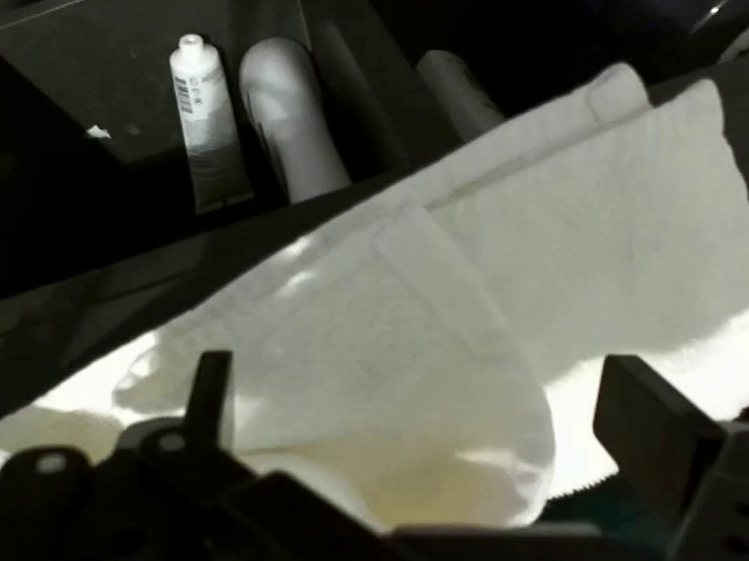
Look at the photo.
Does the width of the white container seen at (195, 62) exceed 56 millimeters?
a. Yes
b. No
b
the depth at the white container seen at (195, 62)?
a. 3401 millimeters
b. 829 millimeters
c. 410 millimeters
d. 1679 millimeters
c
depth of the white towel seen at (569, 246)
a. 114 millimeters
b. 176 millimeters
b
